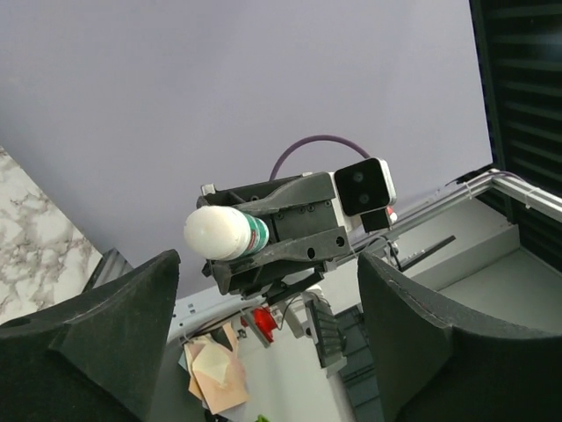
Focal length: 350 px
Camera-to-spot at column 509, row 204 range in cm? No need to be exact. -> 301 cm
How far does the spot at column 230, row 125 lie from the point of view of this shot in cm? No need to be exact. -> 73 cm
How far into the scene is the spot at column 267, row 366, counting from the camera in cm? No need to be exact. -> 293 cm
